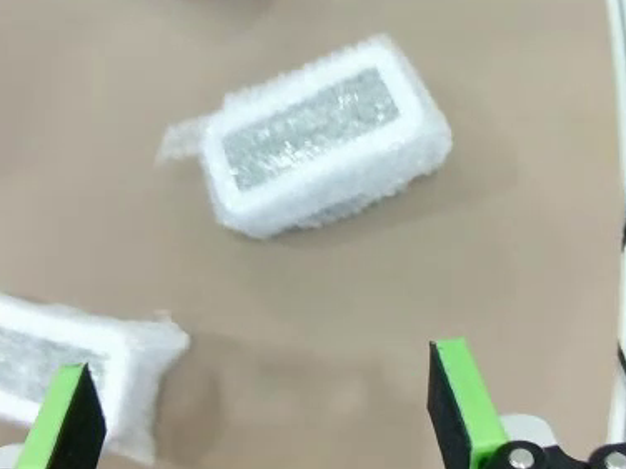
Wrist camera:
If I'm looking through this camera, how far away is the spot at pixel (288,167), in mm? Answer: Somewhere near 361mm.
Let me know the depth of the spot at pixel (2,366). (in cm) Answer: About 34.4cm.
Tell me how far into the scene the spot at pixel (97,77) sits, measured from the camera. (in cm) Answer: It's about 45.0cm away.
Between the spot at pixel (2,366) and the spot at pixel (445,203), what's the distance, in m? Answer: Around 0.314m.
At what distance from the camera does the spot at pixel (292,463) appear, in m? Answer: 0.377m from the camera.
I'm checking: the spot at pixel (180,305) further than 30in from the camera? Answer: Nope
